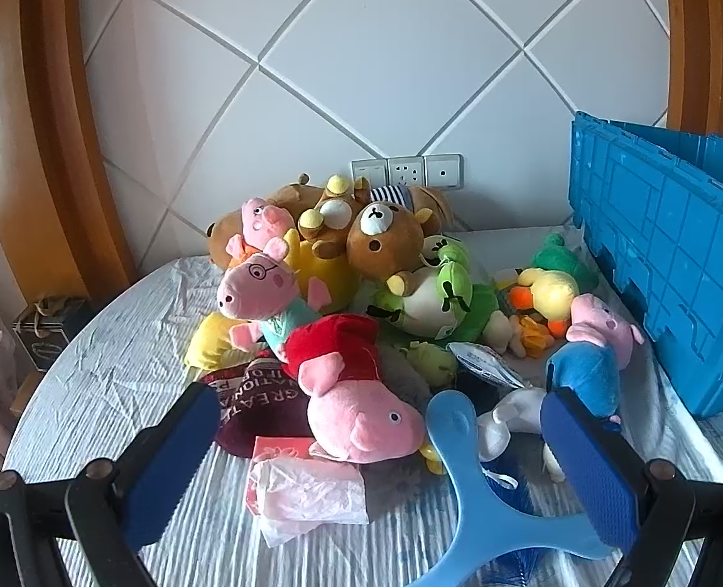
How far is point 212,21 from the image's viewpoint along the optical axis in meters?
0.652

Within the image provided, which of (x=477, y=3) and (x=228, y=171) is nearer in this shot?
(x=477, y=3)

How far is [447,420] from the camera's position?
1.213ft

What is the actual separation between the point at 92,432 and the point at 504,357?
64.9 centimetres

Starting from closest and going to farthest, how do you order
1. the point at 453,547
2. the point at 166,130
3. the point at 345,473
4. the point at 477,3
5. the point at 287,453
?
the point at 453,547 → the point at 345,473 → the point at 287,453 → the point at 477,3 → the point at 166,130

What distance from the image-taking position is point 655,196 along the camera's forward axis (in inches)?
15.19

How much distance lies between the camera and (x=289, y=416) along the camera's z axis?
46.5cm

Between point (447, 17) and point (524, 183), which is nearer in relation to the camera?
point (447, 17)

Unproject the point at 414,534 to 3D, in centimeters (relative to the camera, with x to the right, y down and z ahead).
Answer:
(5.3, 25.1, 34.2)

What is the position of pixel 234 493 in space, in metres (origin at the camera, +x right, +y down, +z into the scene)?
(-0.151, 0.238, 0.397)

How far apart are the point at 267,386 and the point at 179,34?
2.558 ft

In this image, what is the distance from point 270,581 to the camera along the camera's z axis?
30.4cm

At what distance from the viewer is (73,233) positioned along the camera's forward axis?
0.780 metres

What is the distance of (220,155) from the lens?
831 mm

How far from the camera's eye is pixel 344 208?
0.554 metres

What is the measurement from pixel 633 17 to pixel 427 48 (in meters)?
0.587

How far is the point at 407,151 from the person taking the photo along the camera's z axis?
2.758 feet

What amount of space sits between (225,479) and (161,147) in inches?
30.38

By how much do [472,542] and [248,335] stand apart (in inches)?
15.62

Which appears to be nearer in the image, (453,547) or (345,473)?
(453,547)

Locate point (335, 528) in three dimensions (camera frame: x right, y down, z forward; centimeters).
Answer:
(-2.9, 25.2, 35.7)

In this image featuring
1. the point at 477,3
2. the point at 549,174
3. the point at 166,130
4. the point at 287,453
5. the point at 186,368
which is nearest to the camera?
the point at 287,453

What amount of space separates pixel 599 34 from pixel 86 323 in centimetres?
149.8
